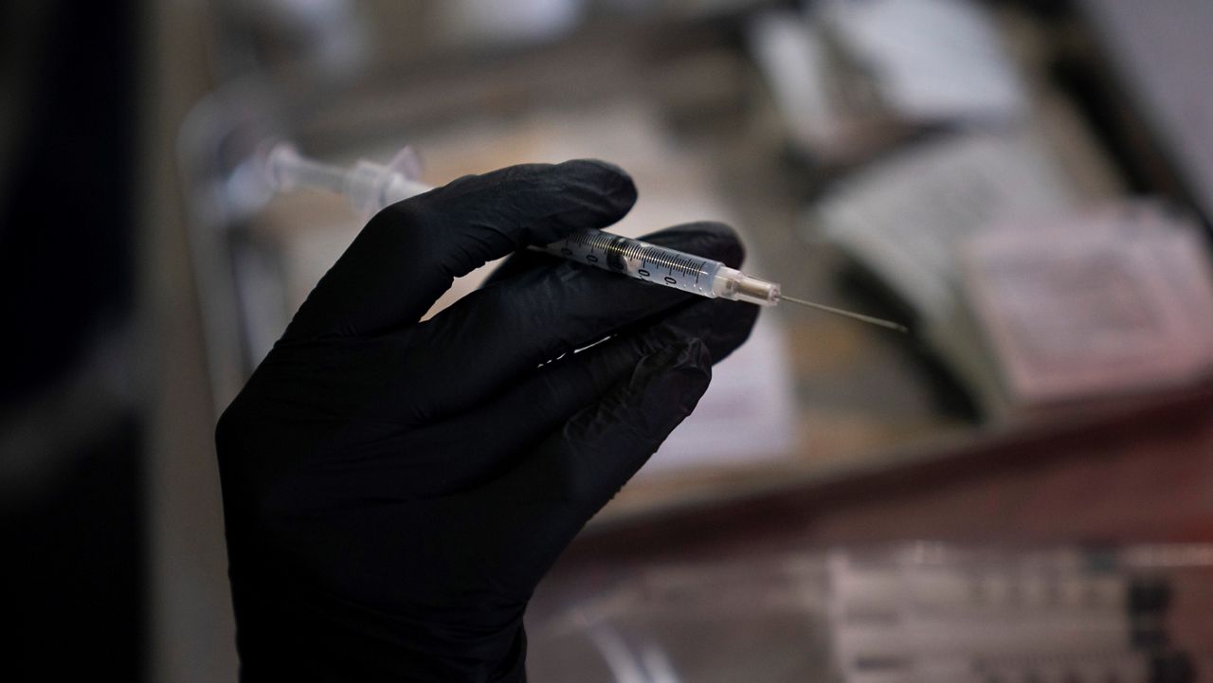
the syringe barrel at (663, 266) width, estimated ... 0.7 centimeters
longest side of the needle at (848, 314) ... 2.6 centimeters
max dimension of the syringe at (579, 245) ... 12.8 centimeters
the syringe barrel at (663, 266)–the needle at (848, 314) distance ... 3.7 centimeters
